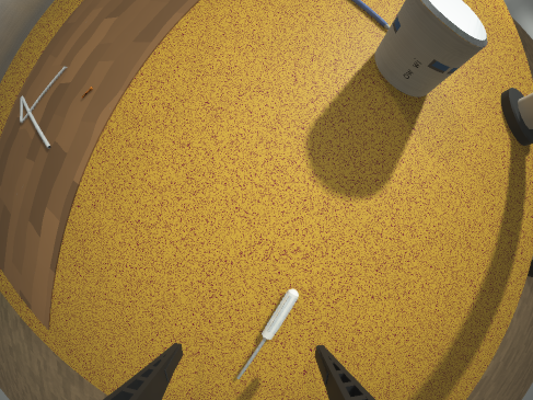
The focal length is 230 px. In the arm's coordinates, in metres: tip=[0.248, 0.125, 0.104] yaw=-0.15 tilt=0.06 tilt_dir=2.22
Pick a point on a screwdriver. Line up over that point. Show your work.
Screwdriver: pixel (274, 322)
Spot straight below the gripper: (254, 320)
Error right in the picture: about 0.018 m
Error up in the picture: about 0.002 m
Picture right, in the arm's axes = (cos(yaw), sin(yaw)) = (cos(-0.15), sin(-0.15)) = (0.989, -0.149)
Picture up, in the arm's axes = (-sin(yaw), cos(yaw)) = (0.149, 0.989)
Move = error right * picture right + error up * picture up = 0.018 * (0.989, -0.149) + 0.002 * (0.149, 0.989) = (0.018, -0.001) m
Target = tip + move = (0.248, 0.125) + (0.018, -0.001) = (0.266, 0.124) m
Length of the move = sqrt(0.018^2 + (-0.001)^2) = 0.018 m
Already lined up (within 0.02 m)? 0.018 < 0.02, so yes
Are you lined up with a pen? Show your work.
Pen: pixel (359, 3)
Spot straight below the gripper: (254, 320)
Error right in the picture: about 0.135 m
Error up in the picture: about 0.363 m
Picture right, in the arm's axes = (cos(yaw), sin(yaw)) = (cos(-0.15), sin(-0.15)) = (0.989, -0.149)
Picture up, in the arm's axes = (-sin(yaw), cos(yaw)) = (0.149, 0.989)
Move = error right * picture right + error up * picture up = 0.135 * (0.989, -0.149) + 0.363 * (0.149, 0.989) = (0.188, 0.339) m
Target = tip + move = (0.248, 0.125) + (0.188, 0.339) = (0.436, 0.464) m
Length of the move = sqrt(0.188^2 + 0.339^2) = 0.388 m
Lined up (within 0.02 m)? 0.388 >= 0.02, so no
